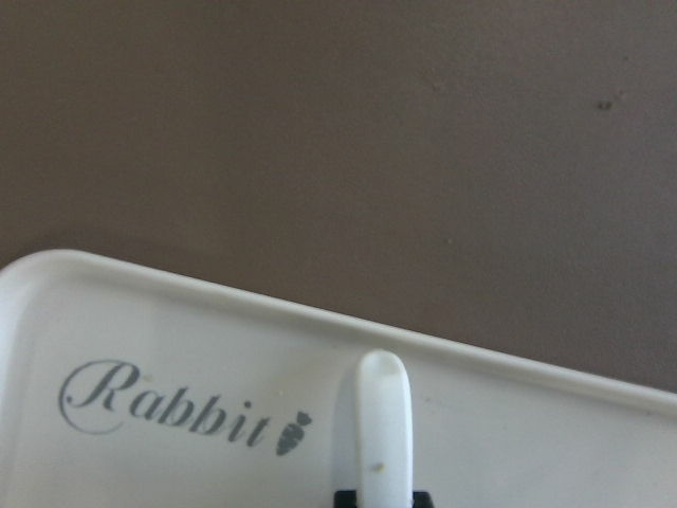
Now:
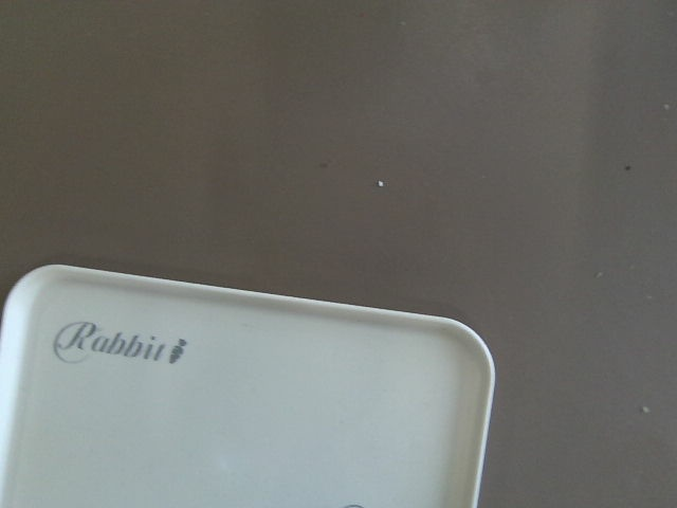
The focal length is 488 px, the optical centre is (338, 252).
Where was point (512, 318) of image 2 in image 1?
out of view
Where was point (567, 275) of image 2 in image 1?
out of view
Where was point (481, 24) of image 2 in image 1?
out of view
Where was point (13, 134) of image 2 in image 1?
out of view
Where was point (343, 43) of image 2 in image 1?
out of view
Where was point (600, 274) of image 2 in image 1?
out of view
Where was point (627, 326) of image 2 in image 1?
out of view
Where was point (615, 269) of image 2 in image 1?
out of view
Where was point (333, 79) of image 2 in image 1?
out of view
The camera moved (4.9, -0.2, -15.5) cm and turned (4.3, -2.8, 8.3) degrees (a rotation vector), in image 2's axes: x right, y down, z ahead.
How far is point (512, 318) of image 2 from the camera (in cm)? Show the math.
In image 1: out of view, so can't triangulate
Estimated depth ≈ 30.7 cm
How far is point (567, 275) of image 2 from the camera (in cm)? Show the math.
In image 1: out of view, so can't triangulate
Estimated depth ≈ 30.4 cm
